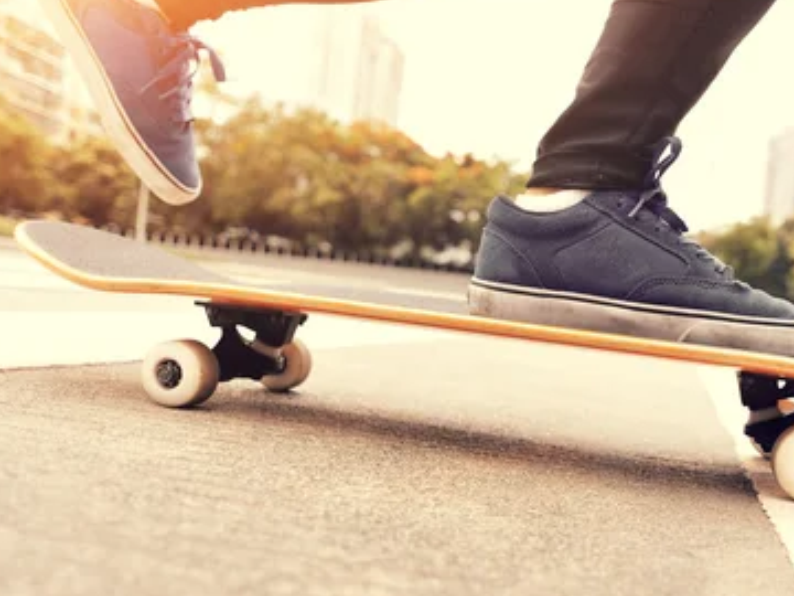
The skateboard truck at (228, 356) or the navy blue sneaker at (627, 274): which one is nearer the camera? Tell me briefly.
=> The navy blue sneaker is nearer the lens.
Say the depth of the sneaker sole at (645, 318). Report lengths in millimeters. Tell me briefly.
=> The depth is 873 mm.
